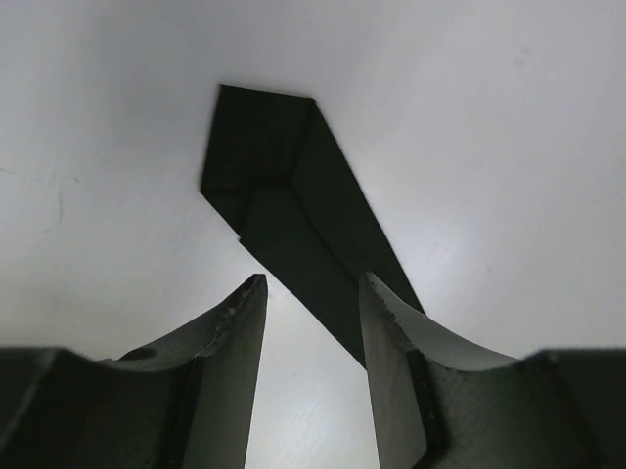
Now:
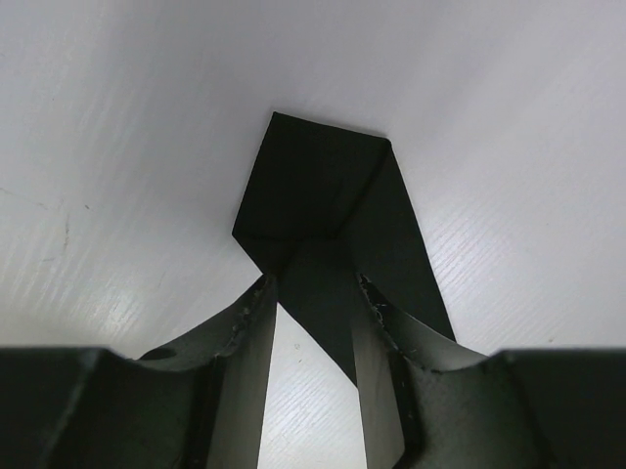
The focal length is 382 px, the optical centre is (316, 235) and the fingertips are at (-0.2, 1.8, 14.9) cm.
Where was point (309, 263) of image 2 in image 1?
[267, 212]
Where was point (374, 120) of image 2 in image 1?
[299, 84]
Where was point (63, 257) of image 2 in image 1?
[59, 227]
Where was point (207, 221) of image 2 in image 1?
[177, 182]
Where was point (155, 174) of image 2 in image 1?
[130, 145]
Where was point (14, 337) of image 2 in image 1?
[20, 307]
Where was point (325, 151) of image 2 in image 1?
[265, 113]
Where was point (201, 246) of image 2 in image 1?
[175, 205]
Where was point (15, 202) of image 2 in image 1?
[15, 180]
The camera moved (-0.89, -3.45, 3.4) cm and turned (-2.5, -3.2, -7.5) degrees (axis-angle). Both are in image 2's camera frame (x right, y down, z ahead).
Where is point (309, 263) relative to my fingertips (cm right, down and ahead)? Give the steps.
In image 1: (267, 212)
Lens distortion: small
Without the rotation = (267, 212) rotated by (2.5, 3.2, 7.5) degrees = (293, 191)
Disparity in y = 191 - 263 = -72 px
Pixels from centre = 191 - 235 = -44 px
Depth = (focal length * move down - pixels from centre * move ahead) / disparity = (382 * (-3.45) - (-44) * 3.4) / (-72) = (-1317.9 - (-149.6)) / (-72) = -1168.3 / (-72) = 16.2 cm
Right of the camera = (x - centre x) * depth / focal length = (309 - 316) * 16.2 / 382 = -0.3 cm
Down from the camera = (y - centre y) * depth / focal length = (263 - 235) * 16.2 / 382 = 1.2 cm
From the fingertips = (right, down, depth) - fingertips = (-0.3, 1.2, 16.2) - (-0.2, 1.8, 14.9) = (-0.1, -0.6, 1.3) cm
Is that point where the fingertips would close? maybe
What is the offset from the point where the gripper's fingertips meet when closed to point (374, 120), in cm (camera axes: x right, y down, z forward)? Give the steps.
In image 1: (299, 84)
Lens distortion: small
Without the rotation = (299, 84) rotated by (2.5, 3.2, 7.5) degrees = (342, 65)
Disparity in y = 65 - 120 = -55 px
Pixels from centre = 65 - 235 = -170 px
Depth = (focal length * move down - pixels from centre * move ahead) / disparity = (382 * (-3.45) - (-170) * 3.4) / (-55) = (-1317.9 - (-578)) / (-55) = -739.9 / (-55) = 13.5 cm
Right of the camera = (x - centre x) * depth / focal length = (374 - 316) * 13.5 / 382 = 2.0 cm
Down from the camera = (y - centre y) * depth / focal length = (120 - 235) * 13.5 / 382 = -4.1 cm
From the fingertips = (right, down, depth) - fingertips = (2.0, -4.1, 13.5) - (-0.2, 1.8, 14.9) = (2.2, -5.9, -1.4) cm
Is that point where the fingertips would close? no
